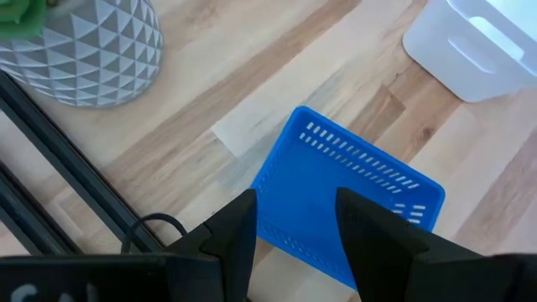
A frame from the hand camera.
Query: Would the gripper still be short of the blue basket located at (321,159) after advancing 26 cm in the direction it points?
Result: No
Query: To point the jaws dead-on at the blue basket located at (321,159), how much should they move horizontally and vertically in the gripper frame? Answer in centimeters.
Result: 4.2 cm right; 4.8 cm down
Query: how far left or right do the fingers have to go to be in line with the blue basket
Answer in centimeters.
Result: 4.2 cm right
